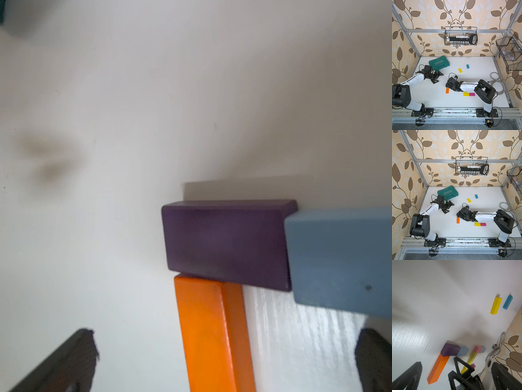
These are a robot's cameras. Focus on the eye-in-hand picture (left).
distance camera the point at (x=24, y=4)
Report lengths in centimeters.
About 22 cm
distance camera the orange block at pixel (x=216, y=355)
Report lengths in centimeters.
About 12 cm
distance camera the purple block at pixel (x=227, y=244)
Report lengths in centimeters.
About 11 cm
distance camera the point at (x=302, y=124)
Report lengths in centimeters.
About 10 cm
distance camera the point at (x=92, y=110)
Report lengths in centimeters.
About 18 cm
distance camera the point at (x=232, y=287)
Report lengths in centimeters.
About 12 cm
